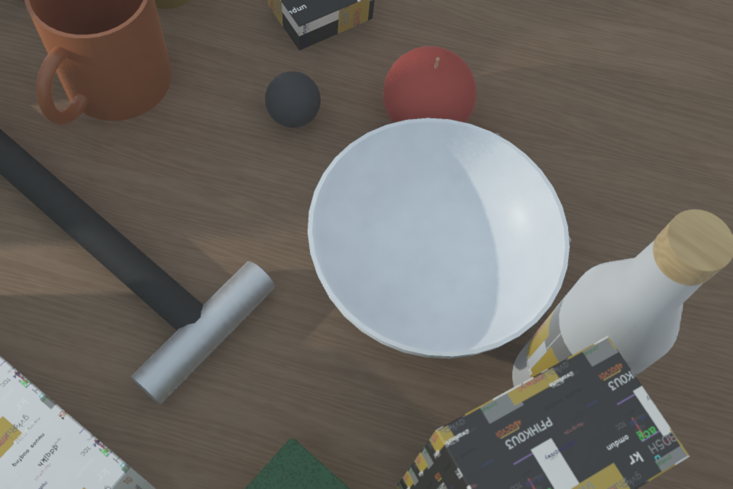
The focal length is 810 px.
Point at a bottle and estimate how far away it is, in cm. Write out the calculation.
Position in the image: (633, 298)
Endpoints: (583, 275), (670, 347)
Apparent span = sqrt((670 - 583)^2 + (347 - 275)^2) = 113 px
Physical span: about 5.8 cm
Depth = focal length * physical span / apparent span = 810 * 5.8 / 113 = 41.6 cm
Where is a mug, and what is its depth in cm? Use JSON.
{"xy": [102, 61], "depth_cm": 56.2}
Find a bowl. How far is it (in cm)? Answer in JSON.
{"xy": [437, 238], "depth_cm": 60.0}
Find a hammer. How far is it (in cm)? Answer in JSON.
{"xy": [141, 276], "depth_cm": 54.8}
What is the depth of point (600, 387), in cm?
37.6
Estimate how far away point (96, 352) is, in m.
0.550
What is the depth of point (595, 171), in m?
0.638
